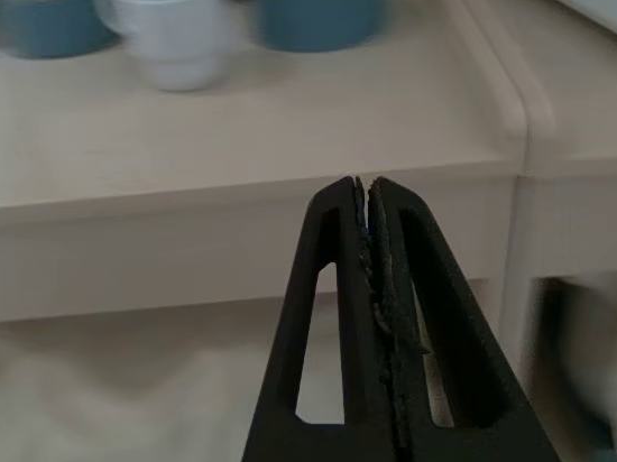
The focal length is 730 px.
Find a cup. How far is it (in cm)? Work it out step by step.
Pixel: (164, 9)
Endpoints: (127, 48), (227, 11)
Size in the image = sqrt((227 - 127)^2 + (48 - 11)^2) = 107 px
True size: about 7.6 cm
Depth = focal length * true size / size in the image = 730 * 7.6 / 107 = 51.9 cm
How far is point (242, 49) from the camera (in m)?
0.592
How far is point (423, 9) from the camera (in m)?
0.614
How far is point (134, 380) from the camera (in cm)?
71.4
